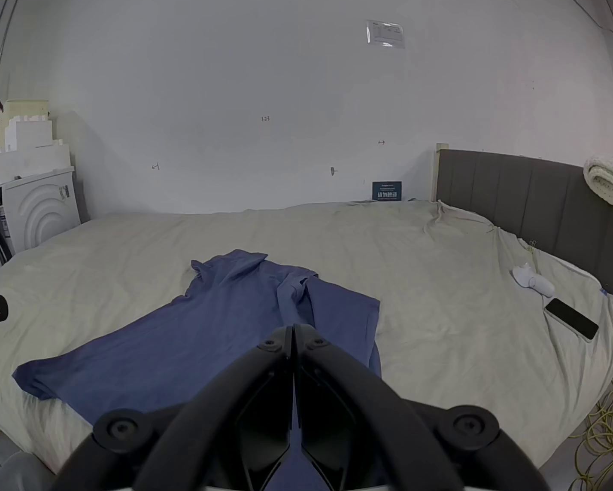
Seen from the camera, point (386, 31) lies at a depth of 37 inches.
The z-distance from the camera to point (384, 254) is 26 inches.
From the lens, point (323, 84) is about 41 inches away.
Of point (225, 300) and point (213, 207), the more remote from the camera is point (213, 207).
Point (314, 57) appears at a camera distance of 39 inches.
